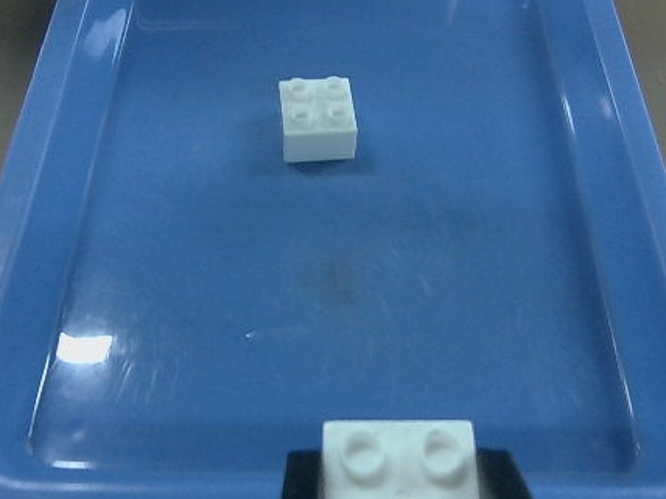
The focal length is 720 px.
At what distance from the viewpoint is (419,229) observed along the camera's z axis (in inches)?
12.22

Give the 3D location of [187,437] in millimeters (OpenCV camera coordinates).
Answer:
(-51, 66, 258)

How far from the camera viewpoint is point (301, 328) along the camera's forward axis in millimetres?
282

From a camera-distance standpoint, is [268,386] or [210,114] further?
[210,114]

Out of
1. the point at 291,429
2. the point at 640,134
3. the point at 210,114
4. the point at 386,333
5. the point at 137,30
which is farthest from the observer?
the point at 137,30

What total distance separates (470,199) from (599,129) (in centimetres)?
6.7

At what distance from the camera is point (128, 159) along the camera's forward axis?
1.059ft

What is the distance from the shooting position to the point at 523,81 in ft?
1.188

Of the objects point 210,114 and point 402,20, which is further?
point 402,20

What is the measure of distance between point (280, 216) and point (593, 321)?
0.445ft

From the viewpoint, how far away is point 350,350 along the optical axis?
0.914ft

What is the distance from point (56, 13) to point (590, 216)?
10.05 inches

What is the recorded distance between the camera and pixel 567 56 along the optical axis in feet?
1.178

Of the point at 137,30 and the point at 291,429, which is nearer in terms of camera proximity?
the point at 291,429

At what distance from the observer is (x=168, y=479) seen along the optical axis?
22.6 cm

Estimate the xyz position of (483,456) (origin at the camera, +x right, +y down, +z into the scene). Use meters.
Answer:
(0.031, 0.043, 0.151)

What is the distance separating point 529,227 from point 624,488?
0.402ft

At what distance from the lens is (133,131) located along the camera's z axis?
33.1cm

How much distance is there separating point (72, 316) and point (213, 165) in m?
0.090

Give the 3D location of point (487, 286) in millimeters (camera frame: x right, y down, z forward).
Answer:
(64, 15, 297)

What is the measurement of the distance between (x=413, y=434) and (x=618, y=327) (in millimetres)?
165

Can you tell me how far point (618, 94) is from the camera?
317mm

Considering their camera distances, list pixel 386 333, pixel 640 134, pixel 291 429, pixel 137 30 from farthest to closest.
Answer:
pixel 137 30 > pixel 640 134 > pixel 386 333 > pixel 291 429
